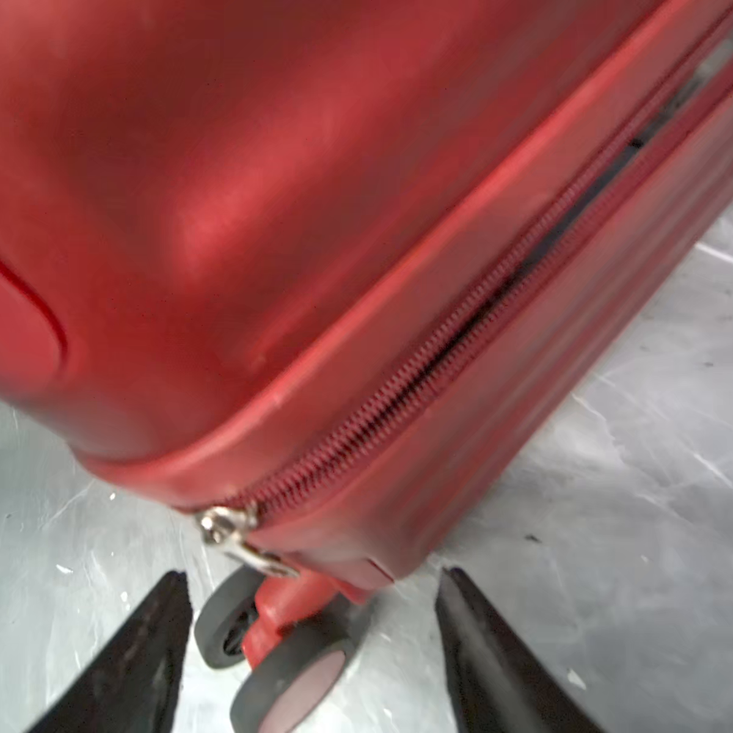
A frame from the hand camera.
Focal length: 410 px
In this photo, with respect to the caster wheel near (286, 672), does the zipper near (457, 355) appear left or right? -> right
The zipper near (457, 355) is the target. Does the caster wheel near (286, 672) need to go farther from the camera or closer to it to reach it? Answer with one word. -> closer
